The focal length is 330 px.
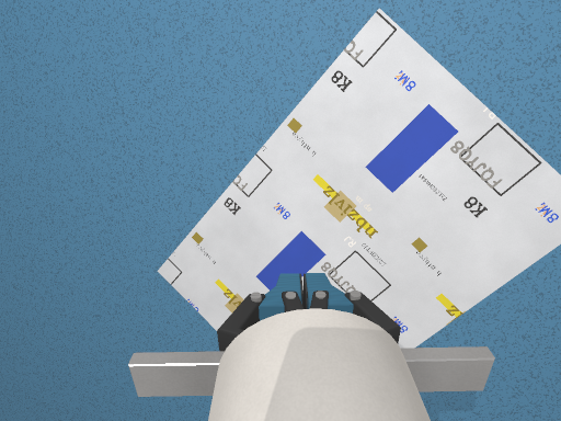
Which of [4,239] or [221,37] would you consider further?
[4,239]

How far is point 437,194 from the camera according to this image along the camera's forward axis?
25.0cm

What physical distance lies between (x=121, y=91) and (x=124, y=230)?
0.132 metres

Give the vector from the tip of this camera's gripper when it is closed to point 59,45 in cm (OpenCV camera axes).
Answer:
(-21.6, -19.4, 14.1)

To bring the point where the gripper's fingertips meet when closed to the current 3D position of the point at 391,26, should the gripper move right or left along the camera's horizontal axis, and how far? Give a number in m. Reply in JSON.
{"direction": "right", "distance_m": 0.068}

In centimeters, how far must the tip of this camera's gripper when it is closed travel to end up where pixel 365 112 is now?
15.3

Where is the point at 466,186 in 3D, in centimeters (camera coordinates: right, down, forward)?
(13.7, -1.7, 24.4)

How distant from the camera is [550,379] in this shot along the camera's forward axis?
0.257m

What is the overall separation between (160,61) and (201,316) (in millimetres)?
238

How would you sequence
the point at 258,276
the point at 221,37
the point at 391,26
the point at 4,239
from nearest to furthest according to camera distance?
the point at 391,26 < the point at 221,37 < the point at 258,276 < the point at 4,239

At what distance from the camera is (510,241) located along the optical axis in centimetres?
24.4

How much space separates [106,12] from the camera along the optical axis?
28.9 centimetres

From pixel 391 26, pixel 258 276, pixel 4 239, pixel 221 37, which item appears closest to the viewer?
pixel 391 26

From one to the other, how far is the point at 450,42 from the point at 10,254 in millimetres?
482

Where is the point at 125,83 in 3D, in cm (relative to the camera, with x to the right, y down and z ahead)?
(-14.0, -11.4, 29.8)

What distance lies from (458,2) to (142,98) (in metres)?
0.257

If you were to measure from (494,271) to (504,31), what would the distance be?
16.9 centimetres

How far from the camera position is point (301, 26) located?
25.1 centimetres

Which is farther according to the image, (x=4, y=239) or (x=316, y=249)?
(x=4, y=239)

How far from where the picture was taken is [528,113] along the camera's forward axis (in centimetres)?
22.6

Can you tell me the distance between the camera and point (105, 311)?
359 millimetres

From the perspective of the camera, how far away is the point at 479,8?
221 mm

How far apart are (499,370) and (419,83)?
0.765 ft

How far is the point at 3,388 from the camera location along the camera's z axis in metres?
0.431

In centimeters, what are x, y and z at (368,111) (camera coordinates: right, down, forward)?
(6.7, -7.5, 25.1)

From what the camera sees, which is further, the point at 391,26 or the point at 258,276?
the point at 258,276
